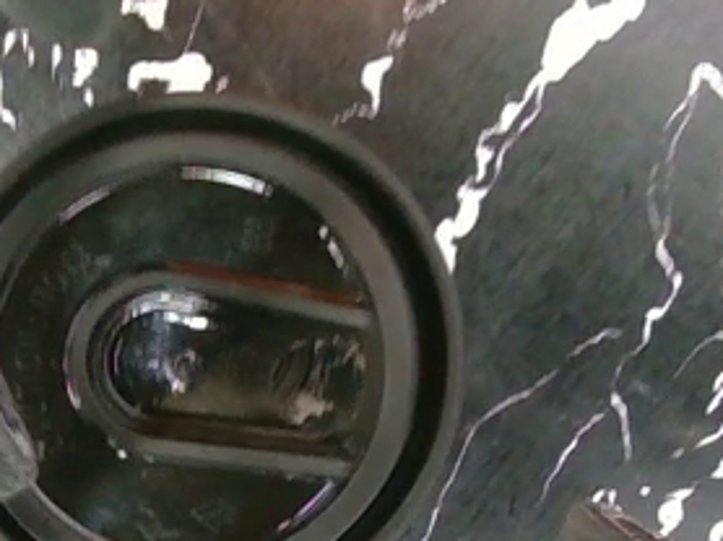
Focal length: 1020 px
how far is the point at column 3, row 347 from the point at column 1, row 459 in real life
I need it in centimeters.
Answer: About 3.3 centimeters.
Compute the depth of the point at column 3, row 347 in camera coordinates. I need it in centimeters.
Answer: About 15.1 centimeters.
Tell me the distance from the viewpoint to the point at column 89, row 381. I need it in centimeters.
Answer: About 15.3 centimeters.
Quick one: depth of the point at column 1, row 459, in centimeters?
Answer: About 12.2 centimeters.
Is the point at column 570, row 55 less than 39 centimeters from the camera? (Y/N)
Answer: Y.
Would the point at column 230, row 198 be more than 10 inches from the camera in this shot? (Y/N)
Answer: N.
